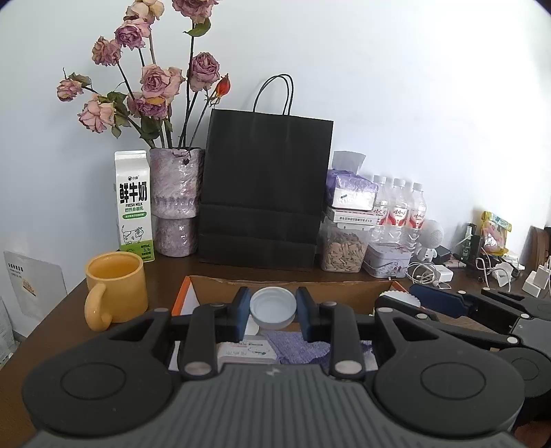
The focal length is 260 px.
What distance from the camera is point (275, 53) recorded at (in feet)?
1.695

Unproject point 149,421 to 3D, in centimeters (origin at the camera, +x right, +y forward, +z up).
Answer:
(-2.5, 3.7, -3.9)

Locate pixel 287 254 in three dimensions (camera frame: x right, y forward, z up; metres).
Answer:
(0.029, 0.549, -0.053)

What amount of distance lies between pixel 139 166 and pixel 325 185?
37.8 centimetres

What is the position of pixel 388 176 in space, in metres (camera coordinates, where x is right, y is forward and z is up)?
(0.304, 0.623, 0.141)

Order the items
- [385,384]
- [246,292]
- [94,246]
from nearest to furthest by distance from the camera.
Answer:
1. [385,384]
2. [246,292]
3. [94,246]

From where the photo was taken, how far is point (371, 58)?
1.723 feet

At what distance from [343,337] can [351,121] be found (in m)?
0.612

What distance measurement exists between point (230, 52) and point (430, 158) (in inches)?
23.70

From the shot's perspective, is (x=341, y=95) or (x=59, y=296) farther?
(x=59, y=296)

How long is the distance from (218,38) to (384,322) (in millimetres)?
675

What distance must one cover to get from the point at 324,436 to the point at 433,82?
81.9 cm

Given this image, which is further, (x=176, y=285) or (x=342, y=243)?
(x=342, y=243)

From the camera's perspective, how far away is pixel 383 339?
0.077 metres

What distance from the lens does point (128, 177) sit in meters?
0.428

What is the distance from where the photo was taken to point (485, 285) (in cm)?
53.5

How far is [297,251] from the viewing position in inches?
21.53

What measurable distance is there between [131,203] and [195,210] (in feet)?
0.461

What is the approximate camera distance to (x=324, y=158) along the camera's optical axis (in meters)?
0.489

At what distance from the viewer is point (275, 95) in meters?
0.546

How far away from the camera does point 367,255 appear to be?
0.578m

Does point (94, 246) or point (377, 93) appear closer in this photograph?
point (377, 93)

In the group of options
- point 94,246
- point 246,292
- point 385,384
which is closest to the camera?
point 385,384
